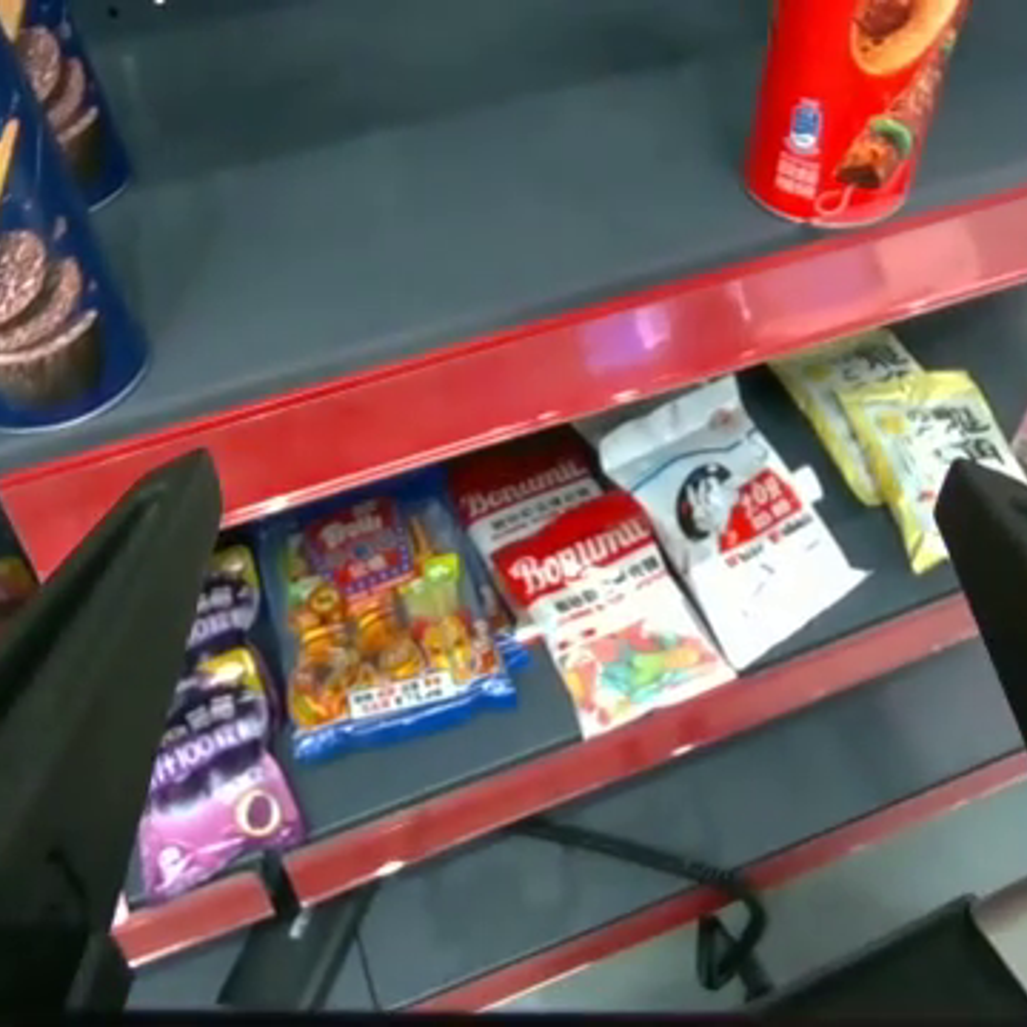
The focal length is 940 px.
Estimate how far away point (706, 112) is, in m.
0.42
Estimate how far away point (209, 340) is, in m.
0.34
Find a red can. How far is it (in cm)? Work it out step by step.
Pixel: (854, 67)
Opposite edges: (763, 90), (928, 120)
Size in pixels = √((928 − 763)² + (120 − 90)²) = 168 px
Actual size ≈ 5.9 cm
Depth = focal length × actual size ÷ size in pixels = 940 × 5.9 ÷ 168 = 33.0 cm
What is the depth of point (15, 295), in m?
0.28
